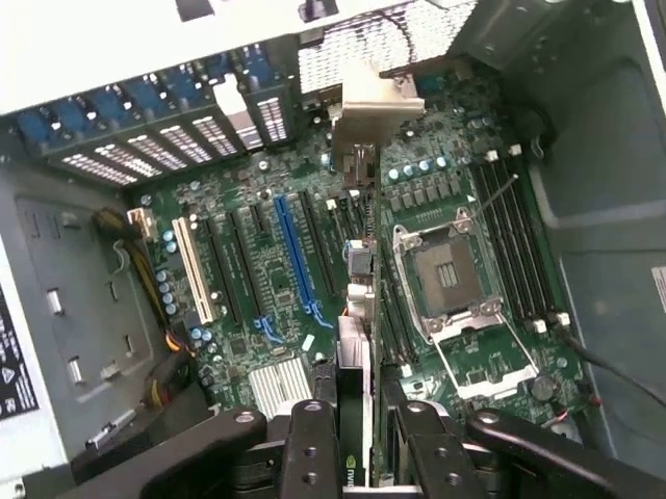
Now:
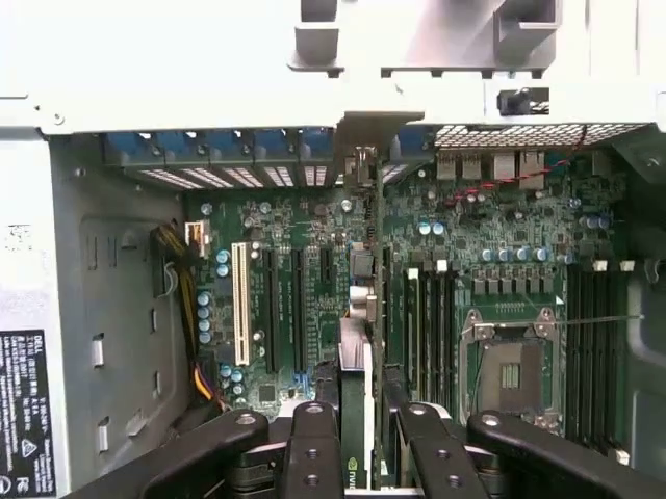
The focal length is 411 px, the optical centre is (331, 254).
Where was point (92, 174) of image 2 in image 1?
[17, 163]
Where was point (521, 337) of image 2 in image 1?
[447, 238]
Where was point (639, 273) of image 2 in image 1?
[531, 156]
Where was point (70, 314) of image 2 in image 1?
[19, 266]
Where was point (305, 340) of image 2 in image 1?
[258, 290]
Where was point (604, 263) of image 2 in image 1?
[493, 152]
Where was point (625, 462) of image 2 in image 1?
[567, 321]
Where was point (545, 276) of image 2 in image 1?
[452, 180]
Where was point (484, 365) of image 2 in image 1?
[421, 271]
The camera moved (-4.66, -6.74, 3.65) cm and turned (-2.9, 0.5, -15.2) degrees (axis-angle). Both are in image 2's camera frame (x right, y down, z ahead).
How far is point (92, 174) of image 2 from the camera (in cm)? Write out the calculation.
Match in image 1: (17, 163)
Lens distortion: small
Corrected for the turn = (17, 163) rotated by (2.9, -0.5, 15.2) degrees = (44, 58)
Disparity in y = 58 - 174 = -116 px
Pixels from centre = 58 - 254 = -196 px
Depth = (focal length * move down - pixels from centre * move ahead) / disparity = (411 * (-6.74) - (-196) * 3.65) / (-116) = (-2770.14 - (-715.4)) / (-116) = -2054.74 / (-116) = 17.7 cm
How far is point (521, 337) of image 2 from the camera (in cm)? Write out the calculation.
Match in image 1: (447, 238)
Lens distortion: small
Corrected for the turn = (447, 238) rotated by (2.9, -0.5, 15.2) degrees = (446, 248)
Disparity in y = 248 - 337 = -89 px
Pixels from centre = 248 - 254 = -6 px
Depth = (focal length * move down - pixels from centre * move ahead) / disparity = (411 * (-6.74) - (-6) * 3.65) / (-89) = (-2770.14 - (-21.9)) / (-89) = -2748.24 / (-89) = 30.9 cm
